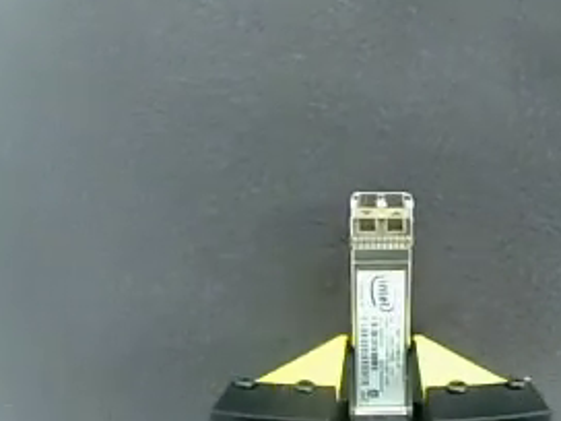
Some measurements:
The distance from the camera to the module near (380, 318) comes out to 4 inches.
In camera coordinates, the spot at (318, 308) has a depth of 4 inches.
The spot at (104, 213) lies at a distance from the module near (380, 318) of about 4 inches.
The spot at (130, 108) and the spot at (529, 91) are 5 inches apart.
Relative to the camera, the spot at (201, 304) sits at a depth of 5 inches.
Measured in 3D, the distance from the spot at (223, 1) to the spot at (318, 308) is 4 inches.
